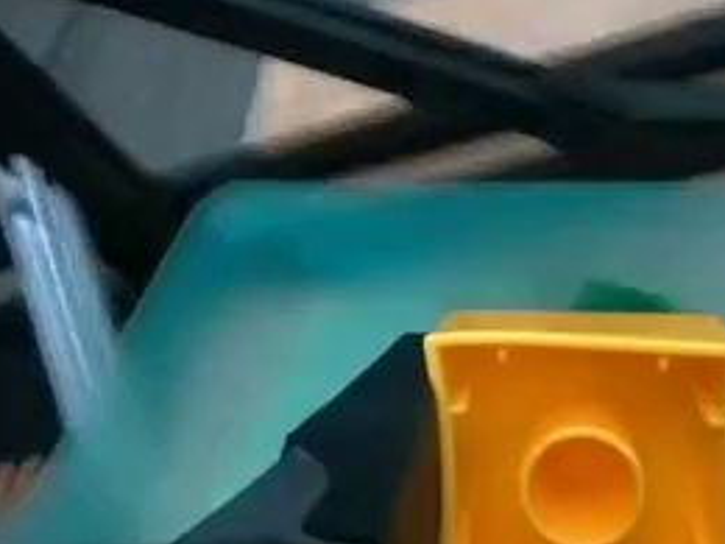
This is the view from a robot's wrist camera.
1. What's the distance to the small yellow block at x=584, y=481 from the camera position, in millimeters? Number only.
93
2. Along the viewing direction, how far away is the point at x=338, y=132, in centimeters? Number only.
40.1
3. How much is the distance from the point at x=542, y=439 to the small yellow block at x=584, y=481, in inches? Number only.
0.3
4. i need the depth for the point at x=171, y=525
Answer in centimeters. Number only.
35.5
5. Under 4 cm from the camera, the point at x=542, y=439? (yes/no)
No
